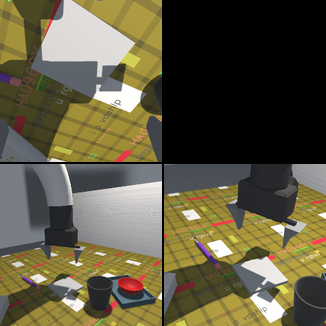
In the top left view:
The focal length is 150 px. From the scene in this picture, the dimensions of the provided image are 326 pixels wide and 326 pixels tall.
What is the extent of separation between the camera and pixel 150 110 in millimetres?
247

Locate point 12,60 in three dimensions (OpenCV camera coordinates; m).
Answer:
(-0.091, -0.027, 0.202)

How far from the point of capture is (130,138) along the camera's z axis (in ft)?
0.93

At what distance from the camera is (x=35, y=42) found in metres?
0.19

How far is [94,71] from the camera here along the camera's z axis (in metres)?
0.20

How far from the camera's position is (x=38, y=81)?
21.8 cm

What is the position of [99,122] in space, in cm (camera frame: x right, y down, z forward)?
(3.4, 7.4, 26.1)

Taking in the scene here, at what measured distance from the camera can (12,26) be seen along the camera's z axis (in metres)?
0.18

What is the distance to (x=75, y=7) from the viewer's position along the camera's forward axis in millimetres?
162

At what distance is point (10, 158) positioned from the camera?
0.860ft

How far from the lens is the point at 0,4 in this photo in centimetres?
16.8

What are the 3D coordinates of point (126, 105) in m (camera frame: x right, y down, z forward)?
(0.073, 0.040, 0.241)
